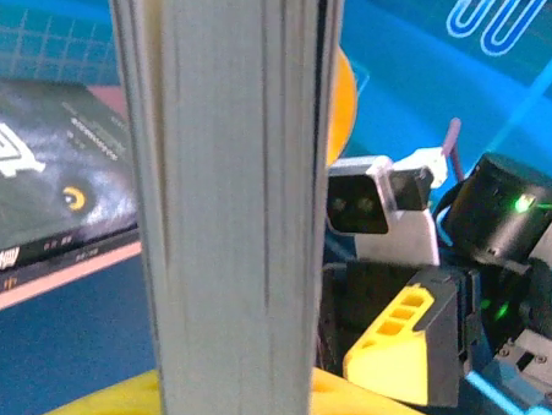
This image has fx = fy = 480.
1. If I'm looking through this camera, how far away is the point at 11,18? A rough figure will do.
58 cm
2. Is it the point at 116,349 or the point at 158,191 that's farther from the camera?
the point at 116,349
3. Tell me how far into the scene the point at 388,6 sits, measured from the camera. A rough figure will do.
73 cm
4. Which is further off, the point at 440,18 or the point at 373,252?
the point at 440,18
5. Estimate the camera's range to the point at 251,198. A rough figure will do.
5 cm
